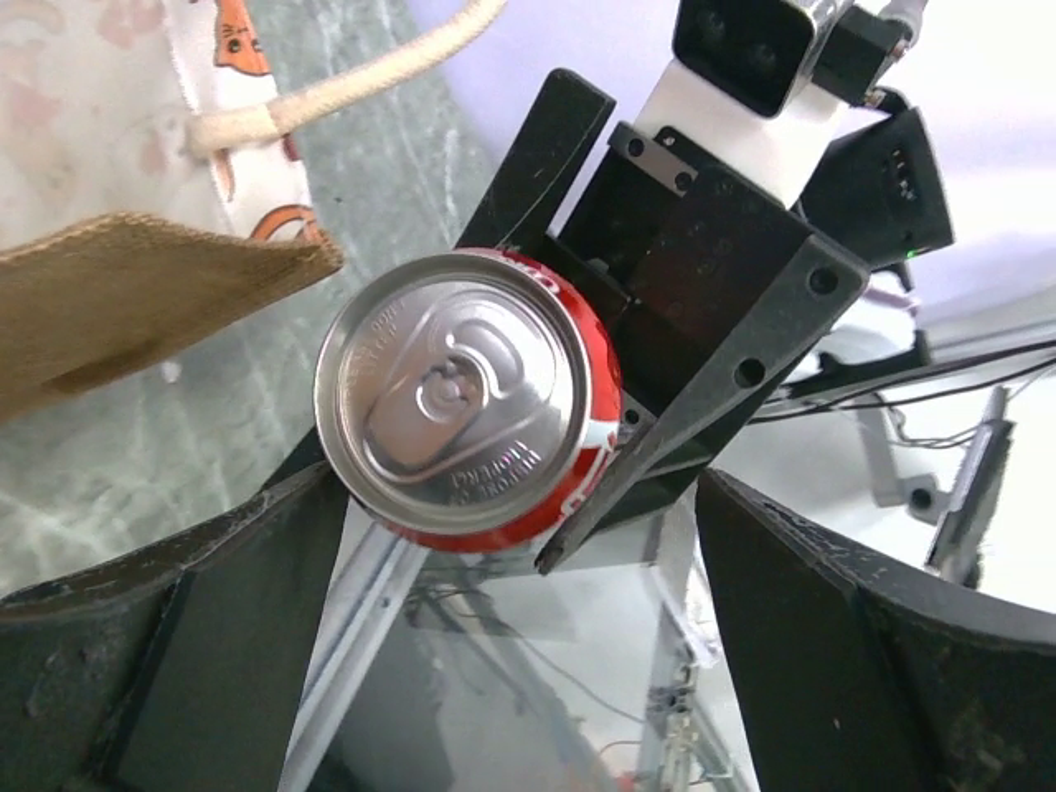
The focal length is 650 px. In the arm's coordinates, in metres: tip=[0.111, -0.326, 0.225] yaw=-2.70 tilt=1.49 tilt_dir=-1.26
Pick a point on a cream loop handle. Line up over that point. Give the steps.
Cream loop handle: at (258, 122)
Where the gripper would land: (67, 596)
Error right in the picture ~ -0.060 m (as if seen from straight overhead; perspective puts the point's pixel right of the landing spot)
Error up in the picture ~ 0.105 m
Picture right, in the arm's axes = (cos(yaw), sin(yaw)) = (cos(-2.70), sin(-2.70)) = (-0.904, -0.427)
Picture up, in the arm's axes = (-sin(yaw), cos(yaw)) = (0.427, -0.904)
Move = error right * picture right + error up * picture up = -0.060 * (-0.904, -0.427) + 0.105 * (0.427, -0.904) = (0.099, -0.069) m
New position = tip + move = (0.111, -0.326) + (0.099, -0.069) = (0.210, -0.395) m
Distance to move = sqrt(0.099**2 + (-0.069)**2) = 0.121 m
Lined up before the move (within 0.02 m)? 0.121 >= 0.02, so no
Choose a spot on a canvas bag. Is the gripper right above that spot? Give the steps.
Canvas bag: at (96, 240)
Where the gripper would land: (67, 596)
Error right in the picture ~ -0.083 m (as if seen from straight overhead; perspective puts the point's pixel right of the landing spot)
Error up in the picture ~ 0.035 m
Picture right, in the arm's axes = (cos(yaw), sin(yaw)) = (cos(-2.70), sin(-2.70)) = (-0.904, -0.427)
Picture up, in the arm's axes = (-sin(yaw), cos(yaw)) = (0.427, -0.904)
Move = error right * picture right + error up * picture up = -0.083 * (-0.904, -0.427) + 0.035 * (0.427, -0.904) = (0.090, 0.004) m
New position = tip + move = (0.111, -0.326) + (0.090, 0.004) = (0.201, -0.322) m
Distance to move = sqrt(0.090**2 + 0.004**2) = 0.090 m
Lined up (within 0.02 m)? 0.090 >= 0.02, so no
